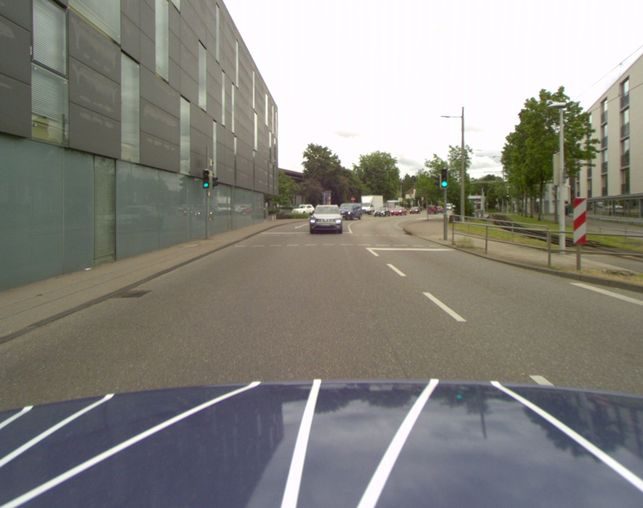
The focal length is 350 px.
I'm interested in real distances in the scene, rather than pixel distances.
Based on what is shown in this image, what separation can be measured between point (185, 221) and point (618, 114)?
4040 cm

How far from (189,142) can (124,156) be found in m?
4.69

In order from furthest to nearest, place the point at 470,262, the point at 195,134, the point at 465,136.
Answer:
1. the point at 465,136
2. the point at 195,134
3. the point at 470,262

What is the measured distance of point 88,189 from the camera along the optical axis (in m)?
8.60

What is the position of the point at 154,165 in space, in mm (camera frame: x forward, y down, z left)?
(11426, -3035, 5738)

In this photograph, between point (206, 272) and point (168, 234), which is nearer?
point (206, 272)

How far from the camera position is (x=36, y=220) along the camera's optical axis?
713 cm

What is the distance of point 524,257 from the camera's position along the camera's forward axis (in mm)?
10336

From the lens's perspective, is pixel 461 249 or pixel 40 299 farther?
pixel 461 249

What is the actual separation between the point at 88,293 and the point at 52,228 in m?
1.94

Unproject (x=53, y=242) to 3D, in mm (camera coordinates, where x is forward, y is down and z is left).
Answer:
(7633, -290, 5962)

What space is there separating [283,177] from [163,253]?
32008 mm

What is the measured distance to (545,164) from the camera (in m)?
31.5

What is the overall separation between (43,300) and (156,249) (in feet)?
18.7

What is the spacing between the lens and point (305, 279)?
8244mm

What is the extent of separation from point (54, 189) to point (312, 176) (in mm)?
55735

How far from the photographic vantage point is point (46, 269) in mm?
7498

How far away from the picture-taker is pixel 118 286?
7595mm

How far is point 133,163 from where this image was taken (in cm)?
1044

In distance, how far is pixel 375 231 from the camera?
18.9 metres

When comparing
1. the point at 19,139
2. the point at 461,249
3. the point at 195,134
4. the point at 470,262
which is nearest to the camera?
the point at 19,139

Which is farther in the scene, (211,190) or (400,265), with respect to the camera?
(211,190)

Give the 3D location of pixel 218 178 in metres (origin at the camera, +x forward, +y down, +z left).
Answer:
(18.09, -4.10, 5.56)
